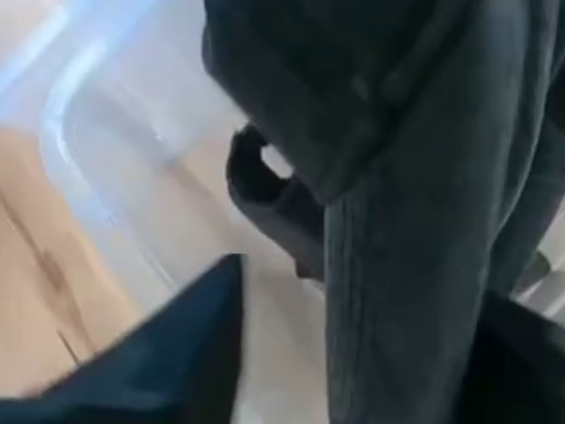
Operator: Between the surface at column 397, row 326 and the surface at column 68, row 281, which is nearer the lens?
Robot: surface at column 397, row 326
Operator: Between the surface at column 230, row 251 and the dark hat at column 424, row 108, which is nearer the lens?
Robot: dark hat at column 424, row 108
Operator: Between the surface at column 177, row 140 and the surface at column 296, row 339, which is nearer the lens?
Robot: surface at column 296, row 339
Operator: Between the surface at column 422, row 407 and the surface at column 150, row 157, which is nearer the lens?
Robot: surface at column 422, row 407
